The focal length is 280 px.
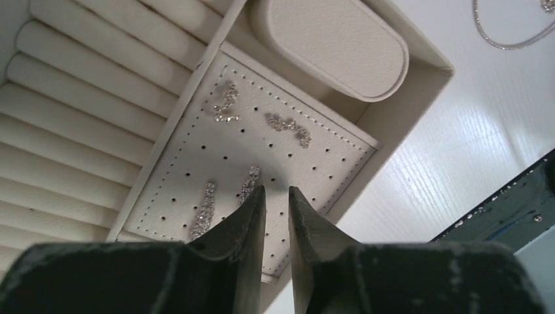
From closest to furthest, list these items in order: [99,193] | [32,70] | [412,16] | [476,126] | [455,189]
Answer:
1. [32,70]
2. [99,193]
3. [412,16]
4. [476,126]
5. [455,189]

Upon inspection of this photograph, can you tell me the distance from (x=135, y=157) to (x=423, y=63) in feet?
0.492

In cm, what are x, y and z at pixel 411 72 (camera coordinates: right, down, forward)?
(7.0, -4.5, 14.8)

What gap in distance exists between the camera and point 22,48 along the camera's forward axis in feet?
0.348

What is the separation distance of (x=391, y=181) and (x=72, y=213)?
0.818 ft

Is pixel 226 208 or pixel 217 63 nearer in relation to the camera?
pixel 217 63

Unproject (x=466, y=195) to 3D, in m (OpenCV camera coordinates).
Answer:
(0.207, 0.042, 0.308)

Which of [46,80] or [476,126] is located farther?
[476,126]

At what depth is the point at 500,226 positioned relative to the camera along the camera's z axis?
34.3cm

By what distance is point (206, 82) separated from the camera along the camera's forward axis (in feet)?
0.400

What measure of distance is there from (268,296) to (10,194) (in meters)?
0.149

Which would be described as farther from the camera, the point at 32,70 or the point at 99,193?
the point at 99,193

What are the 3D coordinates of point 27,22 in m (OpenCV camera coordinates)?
(-0.094, -0.051, 0.104)

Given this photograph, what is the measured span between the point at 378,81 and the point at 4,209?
184 millimetres

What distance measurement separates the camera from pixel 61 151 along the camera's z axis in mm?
126

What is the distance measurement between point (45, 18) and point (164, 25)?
0.042m

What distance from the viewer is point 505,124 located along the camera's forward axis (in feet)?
0.904

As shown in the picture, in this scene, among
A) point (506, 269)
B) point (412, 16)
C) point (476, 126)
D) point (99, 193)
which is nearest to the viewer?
point (506, 269)

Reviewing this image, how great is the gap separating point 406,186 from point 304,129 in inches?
7.24

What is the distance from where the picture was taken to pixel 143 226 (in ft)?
0.475

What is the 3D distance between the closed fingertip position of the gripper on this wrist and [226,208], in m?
0.029

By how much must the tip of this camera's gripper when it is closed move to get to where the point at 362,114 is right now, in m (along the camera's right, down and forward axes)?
(0.052, -0.044, 0.021)

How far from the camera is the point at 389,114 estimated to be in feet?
0.512

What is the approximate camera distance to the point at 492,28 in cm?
22.5

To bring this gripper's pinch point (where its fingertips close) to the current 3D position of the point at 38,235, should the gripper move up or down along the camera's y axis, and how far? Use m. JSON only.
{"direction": "down", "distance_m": 0.021}

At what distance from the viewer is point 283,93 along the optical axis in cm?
13.1

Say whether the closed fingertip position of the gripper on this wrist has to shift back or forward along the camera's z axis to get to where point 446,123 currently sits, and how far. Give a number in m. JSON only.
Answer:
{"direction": "forward", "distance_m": 0.107}
